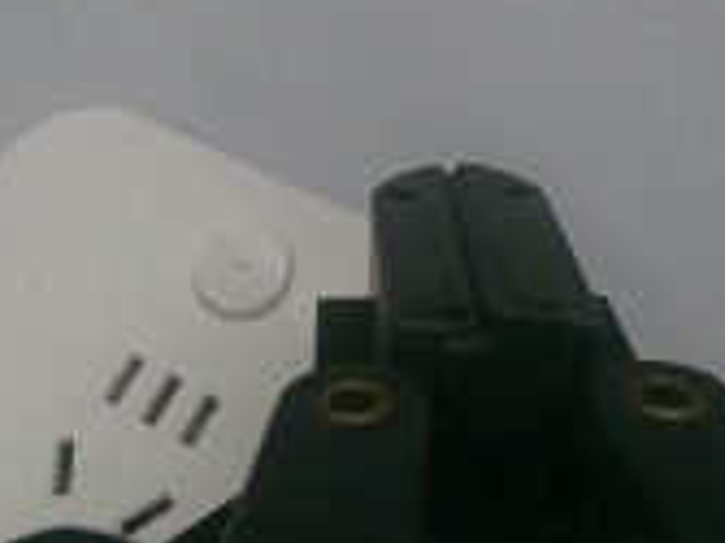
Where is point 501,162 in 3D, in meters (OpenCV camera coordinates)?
(0.027, -0.022, 0.186)

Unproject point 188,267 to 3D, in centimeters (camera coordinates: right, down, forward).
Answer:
(-2.6, -0.1, 14.3)

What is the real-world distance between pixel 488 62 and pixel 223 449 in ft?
0.341

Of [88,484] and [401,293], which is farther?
[88,484]

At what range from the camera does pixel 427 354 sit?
0.243 ft

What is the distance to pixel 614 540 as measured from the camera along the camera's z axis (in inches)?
2.60

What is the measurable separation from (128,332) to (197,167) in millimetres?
29

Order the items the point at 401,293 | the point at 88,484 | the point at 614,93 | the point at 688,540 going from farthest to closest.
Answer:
the point at 614,93
the point at 88,484
the point at 401,293
the point at 688,540

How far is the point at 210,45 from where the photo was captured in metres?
0.198

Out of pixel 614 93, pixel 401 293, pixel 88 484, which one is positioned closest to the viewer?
pixel 401 293

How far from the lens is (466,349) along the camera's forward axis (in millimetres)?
73

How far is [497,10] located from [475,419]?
145 mm

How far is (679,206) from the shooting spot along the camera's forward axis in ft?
0.599

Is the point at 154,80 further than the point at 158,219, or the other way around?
the point at 154,80

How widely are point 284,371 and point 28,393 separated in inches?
1.44

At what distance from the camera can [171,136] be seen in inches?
5.99

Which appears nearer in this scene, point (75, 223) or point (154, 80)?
point (75, 223)

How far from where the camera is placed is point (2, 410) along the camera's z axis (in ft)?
0.439

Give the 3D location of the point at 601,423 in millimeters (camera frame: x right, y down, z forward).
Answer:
(16, 10, 67)

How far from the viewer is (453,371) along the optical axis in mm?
73

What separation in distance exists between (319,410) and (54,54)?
0.498ft

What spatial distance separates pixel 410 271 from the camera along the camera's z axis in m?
0.081

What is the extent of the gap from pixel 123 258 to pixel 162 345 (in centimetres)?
1.6
